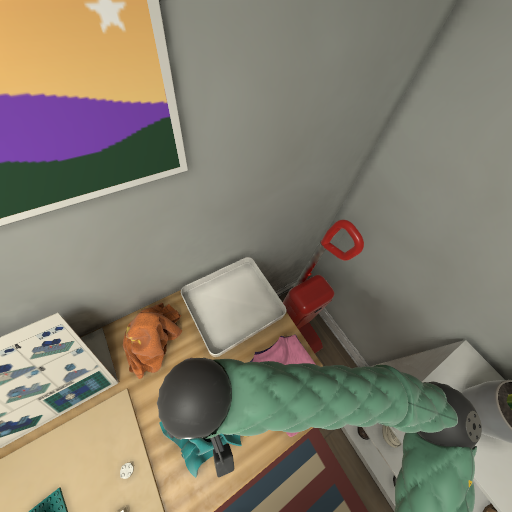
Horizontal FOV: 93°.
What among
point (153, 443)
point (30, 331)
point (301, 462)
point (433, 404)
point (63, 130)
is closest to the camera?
point (63, 130)

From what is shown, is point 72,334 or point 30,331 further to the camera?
point 72,334

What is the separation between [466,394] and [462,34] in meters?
0.97

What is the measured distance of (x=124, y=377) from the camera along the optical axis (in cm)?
74.5

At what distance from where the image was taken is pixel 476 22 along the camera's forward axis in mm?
550

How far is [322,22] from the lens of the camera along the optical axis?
1.424 ft

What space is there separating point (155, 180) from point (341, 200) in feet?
2.76

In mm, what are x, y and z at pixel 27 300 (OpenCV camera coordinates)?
(-532, 104, 563)

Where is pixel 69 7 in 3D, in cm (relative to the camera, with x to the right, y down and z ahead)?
(-20.3, -27.0, 26.3)

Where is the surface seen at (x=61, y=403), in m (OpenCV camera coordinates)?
(-0.535, 0.406, 0.666)

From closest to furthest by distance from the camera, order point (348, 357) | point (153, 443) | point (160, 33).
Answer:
point (160, 33)
point (153, 443)
point (348, 357)

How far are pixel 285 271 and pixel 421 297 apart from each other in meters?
0.69

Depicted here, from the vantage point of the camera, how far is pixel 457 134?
26.00 inches

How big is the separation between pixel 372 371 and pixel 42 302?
0.75m

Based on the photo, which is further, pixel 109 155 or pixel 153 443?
pixel 153 443

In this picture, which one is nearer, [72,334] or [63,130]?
[63,130]

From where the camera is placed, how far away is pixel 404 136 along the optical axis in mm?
778

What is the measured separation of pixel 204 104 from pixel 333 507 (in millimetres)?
1757

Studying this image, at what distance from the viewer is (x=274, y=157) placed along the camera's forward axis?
63.8 centimetres

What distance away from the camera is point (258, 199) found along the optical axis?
2.443 feet

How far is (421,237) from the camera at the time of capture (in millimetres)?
866

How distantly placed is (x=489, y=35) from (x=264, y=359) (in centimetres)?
99.5

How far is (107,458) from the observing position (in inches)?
25.08
